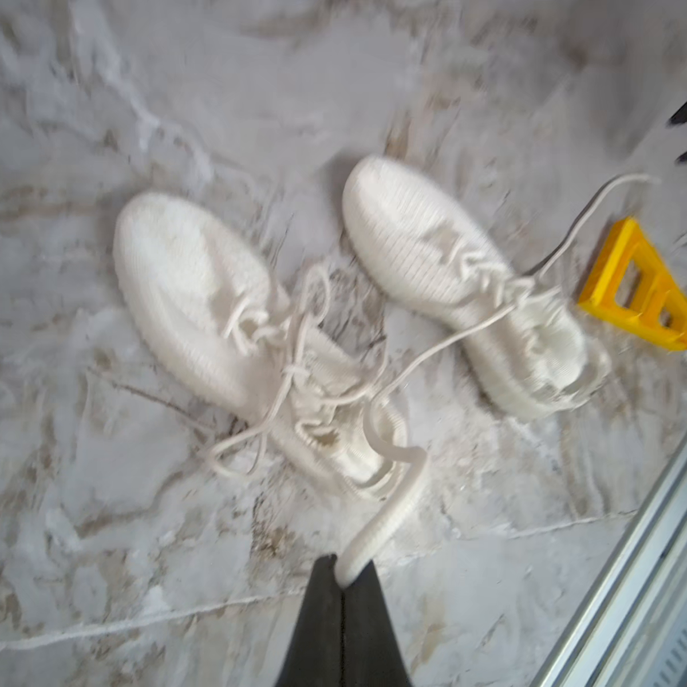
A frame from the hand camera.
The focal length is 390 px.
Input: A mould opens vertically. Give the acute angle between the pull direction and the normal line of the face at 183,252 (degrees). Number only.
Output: 5
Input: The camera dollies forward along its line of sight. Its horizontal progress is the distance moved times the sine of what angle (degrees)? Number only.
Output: 17
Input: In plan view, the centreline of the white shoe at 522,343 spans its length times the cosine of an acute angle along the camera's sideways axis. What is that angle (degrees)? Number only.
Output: 42
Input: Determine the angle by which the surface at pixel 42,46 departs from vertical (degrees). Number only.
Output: 90
